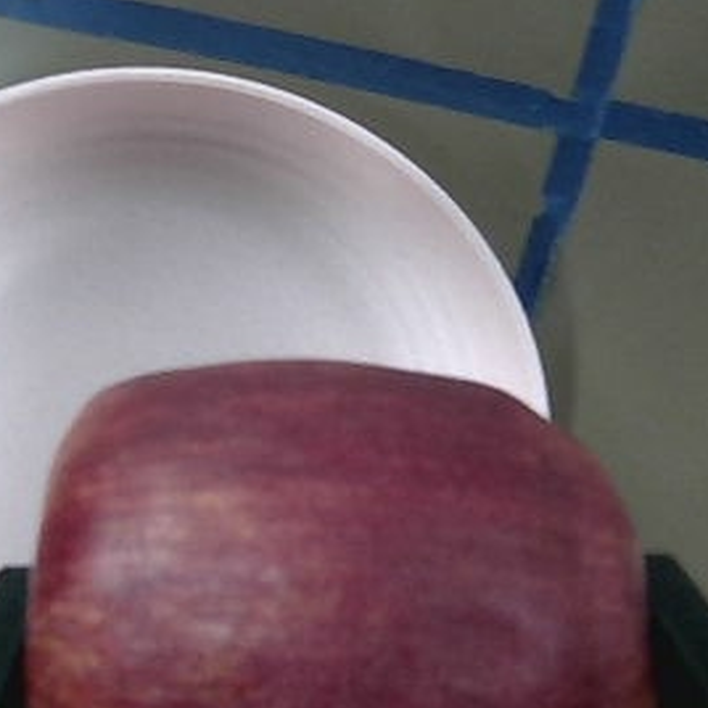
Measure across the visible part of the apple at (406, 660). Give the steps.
Actual span ≈ 6.4 cm
Edge pixels: (27, 660), (645, 660)
Span in the image = 645 - 27 = 618 px
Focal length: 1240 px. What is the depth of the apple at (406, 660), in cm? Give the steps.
Distance = focal length × actual span / span in the image = 1240 × 6.4 / 618 = 12.8 cm
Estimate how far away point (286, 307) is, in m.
0.315
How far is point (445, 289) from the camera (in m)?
0.300
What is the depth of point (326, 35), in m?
0.302
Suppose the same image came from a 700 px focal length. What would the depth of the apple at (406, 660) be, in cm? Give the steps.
Distance = focal length × actual span / span in the image = 700 × 6.4 / 618 = 7.2 cm
